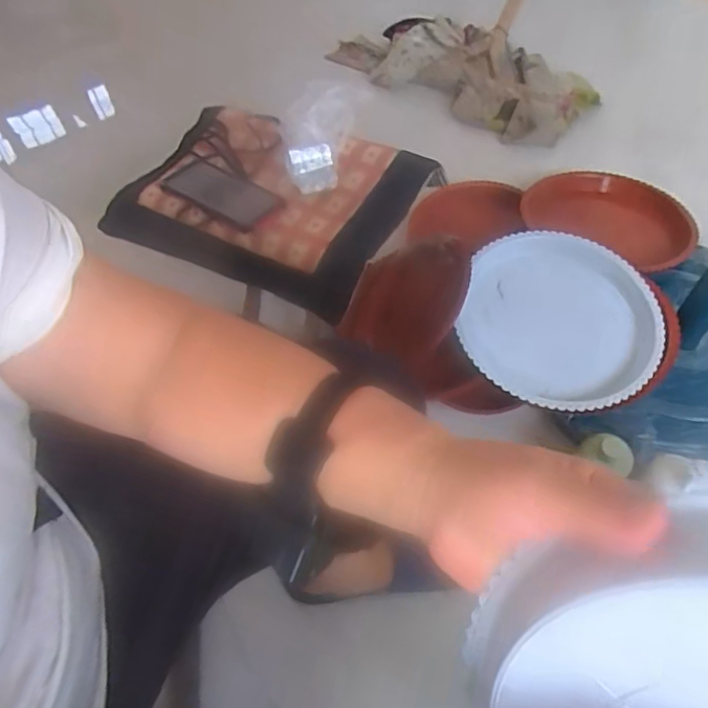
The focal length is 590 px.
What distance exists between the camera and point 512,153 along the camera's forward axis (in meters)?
1.199

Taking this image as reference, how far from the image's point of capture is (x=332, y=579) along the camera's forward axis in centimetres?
66.1

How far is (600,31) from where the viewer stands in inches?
53.00

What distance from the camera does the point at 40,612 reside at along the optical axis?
1.118ft

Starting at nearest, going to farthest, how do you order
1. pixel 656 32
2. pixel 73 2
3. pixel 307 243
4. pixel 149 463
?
pixel 149 463, pixel 307 243, pixel 656 32, pixel 73 2

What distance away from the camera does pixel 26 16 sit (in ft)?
5.557

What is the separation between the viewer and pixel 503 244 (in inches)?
34.47

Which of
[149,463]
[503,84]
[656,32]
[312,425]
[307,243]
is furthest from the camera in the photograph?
[656,32]

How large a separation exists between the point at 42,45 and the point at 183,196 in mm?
1380

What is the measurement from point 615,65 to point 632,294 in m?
0.778

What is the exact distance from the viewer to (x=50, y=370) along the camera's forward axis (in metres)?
0.338

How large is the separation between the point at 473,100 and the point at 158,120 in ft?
3.690

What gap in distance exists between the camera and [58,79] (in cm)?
176.9

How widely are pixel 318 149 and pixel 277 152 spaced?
0.065 meters

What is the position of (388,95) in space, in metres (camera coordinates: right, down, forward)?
(0.075, -0.565, 1.291)

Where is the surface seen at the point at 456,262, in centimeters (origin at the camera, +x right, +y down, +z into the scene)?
(15.1, -13.6, 87.2)

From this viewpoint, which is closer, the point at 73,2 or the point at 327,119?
the point at 327,119

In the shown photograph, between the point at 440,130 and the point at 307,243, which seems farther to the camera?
the point at 440,130

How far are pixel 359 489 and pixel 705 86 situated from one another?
4.553 feet

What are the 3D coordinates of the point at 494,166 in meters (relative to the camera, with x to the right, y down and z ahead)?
(0.291, -0.389, 1.219)

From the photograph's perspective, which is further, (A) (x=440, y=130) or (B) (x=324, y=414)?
(A) (x=440, y=130)

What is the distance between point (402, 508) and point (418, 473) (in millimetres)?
25

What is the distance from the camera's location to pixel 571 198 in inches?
42.77
